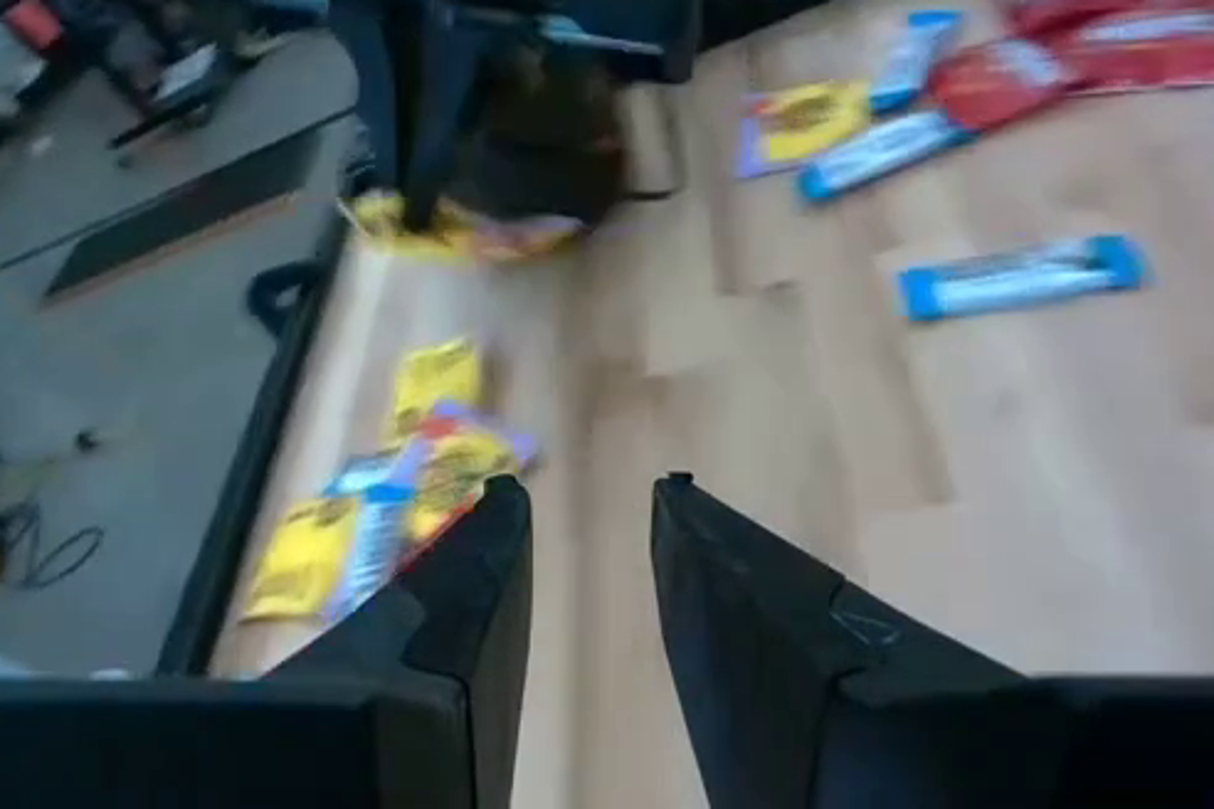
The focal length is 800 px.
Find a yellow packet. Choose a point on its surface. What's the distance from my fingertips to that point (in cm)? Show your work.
Where the fingertips would meet: at (594, 512), depth ≈ 11.0 cm
Yellow packet: at (307, 548), depth ≈ 47.8 cm
Forward = object depth - fingertip depth = 47.8 - 11.0 = 36.8 cm
Right of the fingertips ≈ -13.8 cm
Down from the fingertips ≈ 8.6 cm
Distance = sqrt(forward^2 + right^2 + down^2) = sqrt(36.8^2 + (-13.8)^2 + 8.6^2) = 40.2 cm
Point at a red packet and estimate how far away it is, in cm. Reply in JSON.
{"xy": [1163, 45], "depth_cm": 41.5}
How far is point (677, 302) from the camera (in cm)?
47.6
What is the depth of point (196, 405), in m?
2.349
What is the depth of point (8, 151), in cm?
527.8
